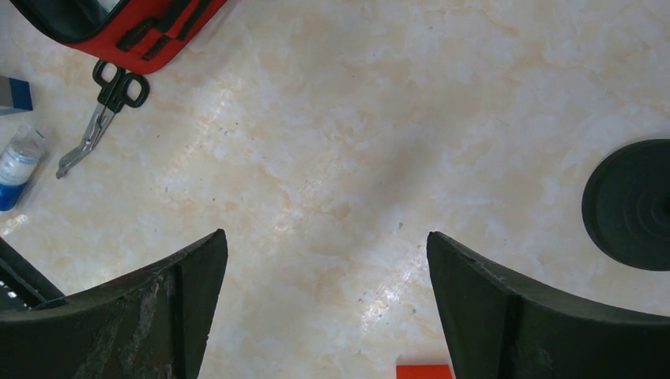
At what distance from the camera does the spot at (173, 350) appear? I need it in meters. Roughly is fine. about 0.10 m
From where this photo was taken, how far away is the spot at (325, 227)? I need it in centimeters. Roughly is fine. about 33 cm
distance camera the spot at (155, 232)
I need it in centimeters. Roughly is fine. about 36 cm
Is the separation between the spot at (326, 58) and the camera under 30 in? yes
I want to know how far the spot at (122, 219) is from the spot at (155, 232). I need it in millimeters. about 40 mm
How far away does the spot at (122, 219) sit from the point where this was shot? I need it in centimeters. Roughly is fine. about 37 cm
